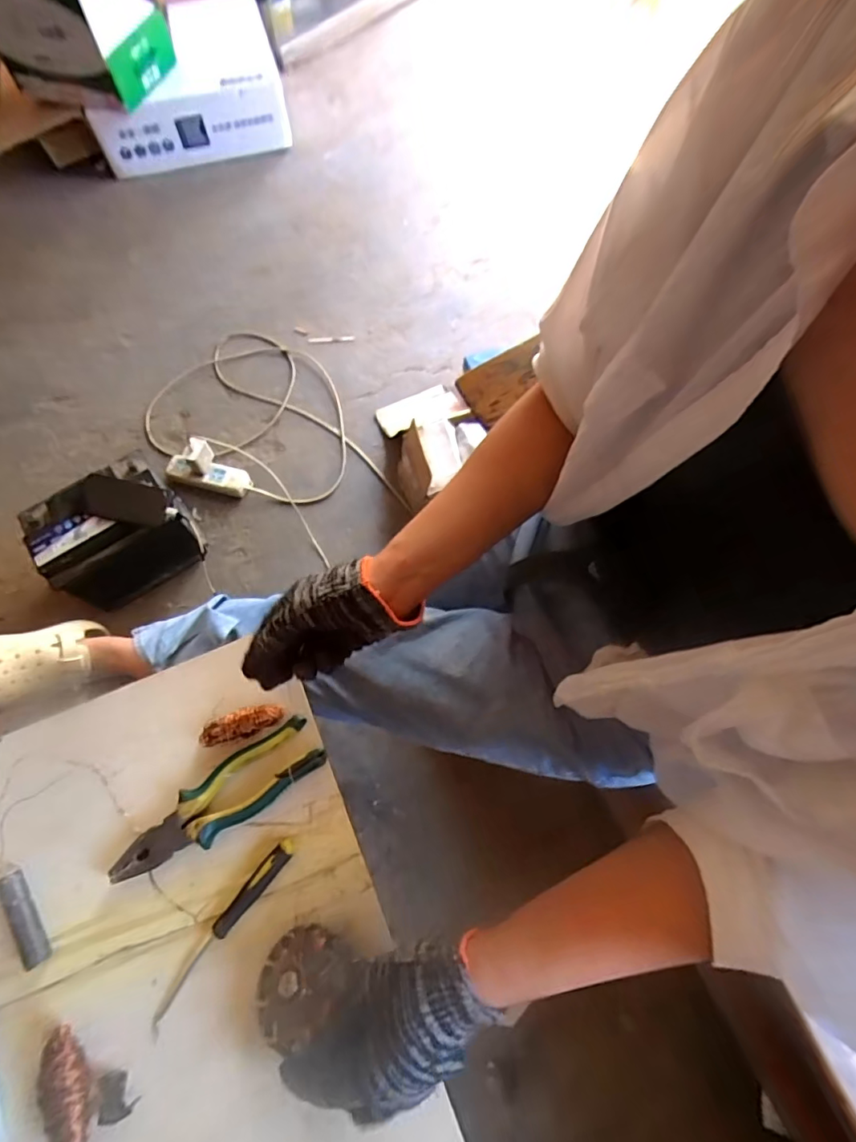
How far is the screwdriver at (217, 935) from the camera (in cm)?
41.7
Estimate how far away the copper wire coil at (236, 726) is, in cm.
47.5
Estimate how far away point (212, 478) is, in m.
1.048
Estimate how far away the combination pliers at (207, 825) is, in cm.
45.0
